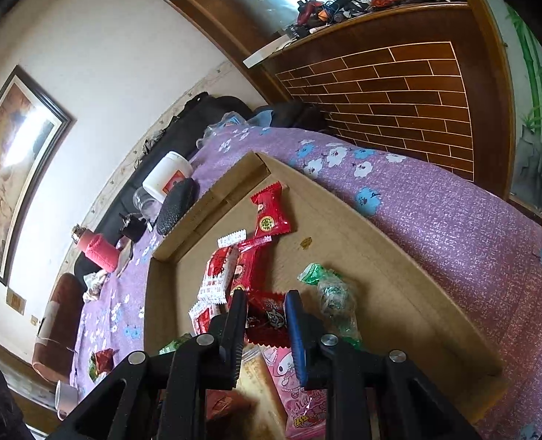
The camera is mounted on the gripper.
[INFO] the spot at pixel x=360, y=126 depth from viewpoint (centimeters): 88.3
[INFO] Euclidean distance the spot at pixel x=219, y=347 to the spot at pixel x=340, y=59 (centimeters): 88.7
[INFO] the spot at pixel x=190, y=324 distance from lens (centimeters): 20.3
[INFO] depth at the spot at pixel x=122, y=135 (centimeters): 134.0
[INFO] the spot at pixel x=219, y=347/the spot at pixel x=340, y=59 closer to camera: spot at pixel x=219, y=347
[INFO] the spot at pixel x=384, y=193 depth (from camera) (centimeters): 15.0
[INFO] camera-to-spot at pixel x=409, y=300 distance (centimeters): 10.5
